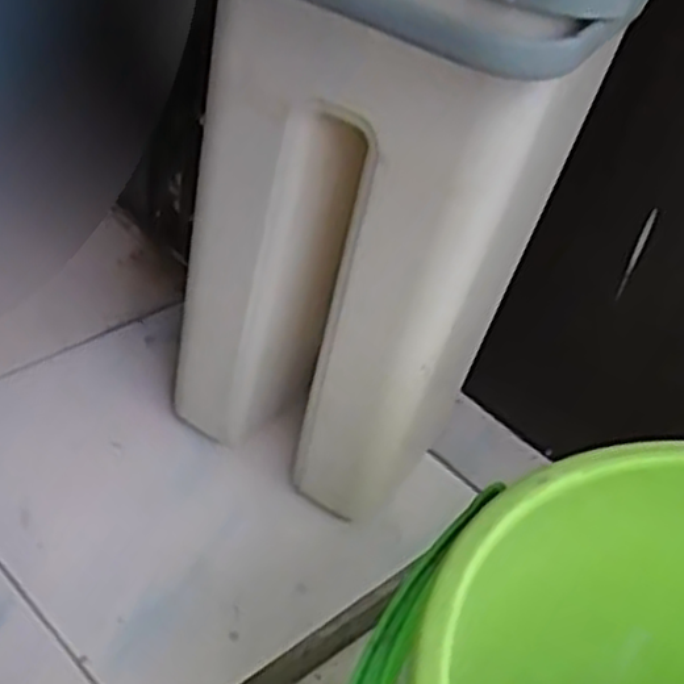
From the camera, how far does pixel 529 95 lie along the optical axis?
1.408 feet

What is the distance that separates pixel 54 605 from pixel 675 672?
1.123 feet

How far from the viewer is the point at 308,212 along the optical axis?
1.815ft

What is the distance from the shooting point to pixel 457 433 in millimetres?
857

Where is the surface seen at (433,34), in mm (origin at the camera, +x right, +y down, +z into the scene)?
(38, -130, 429)

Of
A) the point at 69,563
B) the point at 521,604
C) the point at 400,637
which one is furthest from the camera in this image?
the point at 69,563

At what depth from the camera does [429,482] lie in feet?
2.272

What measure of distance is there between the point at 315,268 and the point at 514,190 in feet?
0.435

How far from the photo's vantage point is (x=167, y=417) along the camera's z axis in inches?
27.23

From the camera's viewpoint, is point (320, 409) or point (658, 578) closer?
point (658, 578)

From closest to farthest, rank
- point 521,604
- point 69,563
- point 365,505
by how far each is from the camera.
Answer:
point 521,604 < point 69,563 < point 365,505

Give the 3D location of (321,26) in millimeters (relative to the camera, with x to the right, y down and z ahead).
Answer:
(-10, -144, 456)

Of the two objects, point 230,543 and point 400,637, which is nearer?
point 400,637

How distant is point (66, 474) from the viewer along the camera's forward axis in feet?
2.095

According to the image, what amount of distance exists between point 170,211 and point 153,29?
5.79 inches

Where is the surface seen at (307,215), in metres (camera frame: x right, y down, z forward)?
(-0.021, -0.072, 0.555)

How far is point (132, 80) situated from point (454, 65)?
0.460 metres

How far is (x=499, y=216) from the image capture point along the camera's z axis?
0.521 m

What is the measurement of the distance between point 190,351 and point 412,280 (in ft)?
0.555

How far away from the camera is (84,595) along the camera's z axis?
556 millimetres

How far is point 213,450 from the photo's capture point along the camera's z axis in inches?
26.38

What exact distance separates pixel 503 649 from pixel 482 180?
22.8 centimetres

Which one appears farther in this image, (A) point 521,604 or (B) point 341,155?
(B) point 341,155
